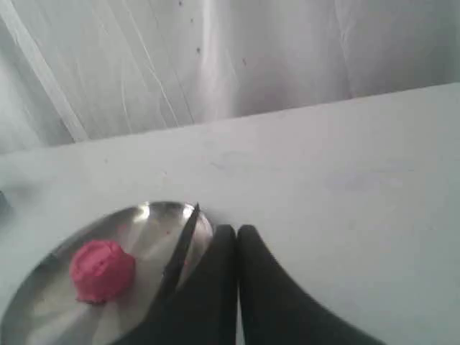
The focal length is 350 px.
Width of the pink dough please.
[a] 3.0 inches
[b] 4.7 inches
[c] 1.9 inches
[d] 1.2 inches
a
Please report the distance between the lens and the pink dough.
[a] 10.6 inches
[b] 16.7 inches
b
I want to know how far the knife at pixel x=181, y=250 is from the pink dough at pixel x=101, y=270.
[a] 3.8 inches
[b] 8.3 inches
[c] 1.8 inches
a
